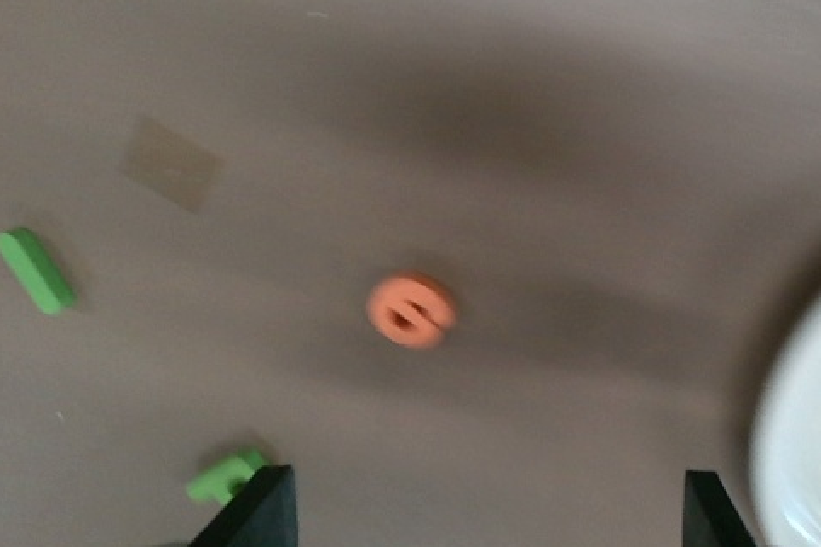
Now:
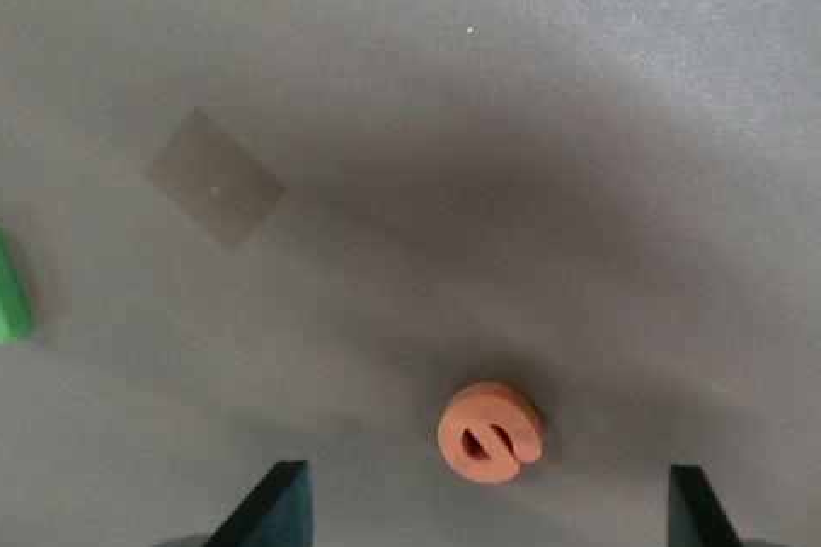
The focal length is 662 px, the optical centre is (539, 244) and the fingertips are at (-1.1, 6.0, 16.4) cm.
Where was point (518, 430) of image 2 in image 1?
[431, 303]
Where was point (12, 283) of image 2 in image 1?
[51, 268]
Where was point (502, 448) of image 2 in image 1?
[424, 321]
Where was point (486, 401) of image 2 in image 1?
[404, 287]
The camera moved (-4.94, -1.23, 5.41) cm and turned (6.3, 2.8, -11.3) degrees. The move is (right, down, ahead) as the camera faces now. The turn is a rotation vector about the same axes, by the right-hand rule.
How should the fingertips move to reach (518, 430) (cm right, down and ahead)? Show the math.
Same point in image 1: (431, 303)
Lens distortion: small
With the camera's turn undone = (431, 303) rotated by (-6.3, -2.8, 11.3) degrees = (379, 352)
Disparity in x = 379 − 518 = -139 px
Pixels from centre = 379 − 539 = -160 px
Depth = (focal length × move right − pixels from centre × move ahead) ÷ disparity = (662 × (-4.94) − (-160) × 5.41) ÷ (-139) = (-3270.28 − (-865.6)) ÷ (-139) = -2404.68 ÷ (-139) = 17.3 cm
Right of the camera = (x − centre x) × depth ÷ focal length = (518 − 539) × 17.3 ÷ 662 = -0.5 cm
Down from the camera = (y − centre y) × depth ÷ focal length = (430 − 244) × 17.3 ÷ 662 = 4.9 cm
Offset = (right, down, depth) − fingertips = (-0.5, 4.9, 17.3) − (-1.1, 6.0, 16.4) = (0.6, -1.1, 0.9) cm
Between the fingers? maybe
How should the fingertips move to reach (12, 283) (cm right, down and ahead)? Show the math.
Same point in image 1: (51, 268)
Lens distortion: too large to triangulate
Estimated depth ≈ 17.4 cm
Right of the camera ≈ -14.0 cm
Down from the camera ≈ 1.0 cm
Offset = (right, down, depth) − fingertips = (-14.0, 1.0, 17.4) − (-1.1, 6.0, 16.4) = (-12.9, -5.0, 1.0) cm
Between the fingers? no
